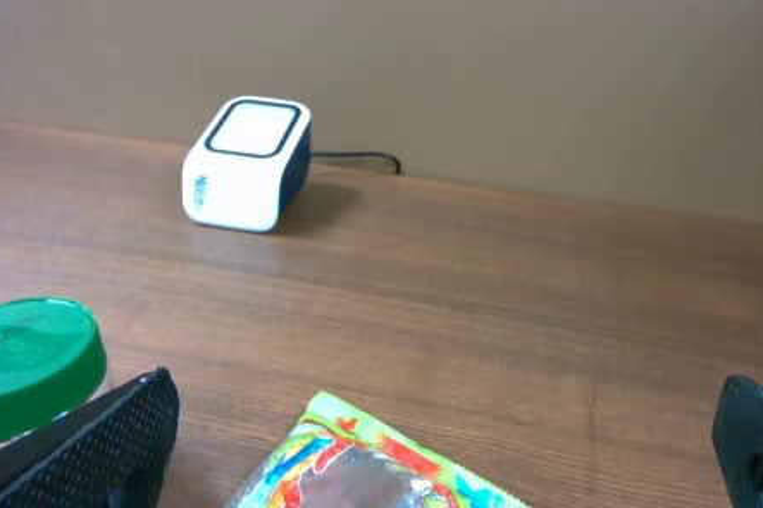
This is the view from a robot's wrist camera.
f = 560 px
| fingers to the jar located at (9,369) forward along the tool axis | 10.0 cm. |
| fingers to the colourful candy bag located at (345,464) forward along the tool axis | 10.8 cm. |
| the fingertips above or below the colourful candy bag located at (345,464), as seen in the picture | Above. |
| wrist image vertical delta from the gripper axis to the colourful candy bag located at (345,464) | 14.6 cm down. |
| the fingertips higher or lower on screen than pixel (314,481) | Higher. |
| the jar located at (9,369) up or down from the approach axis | Down. |
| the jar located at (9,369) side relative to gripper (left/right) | Left. |
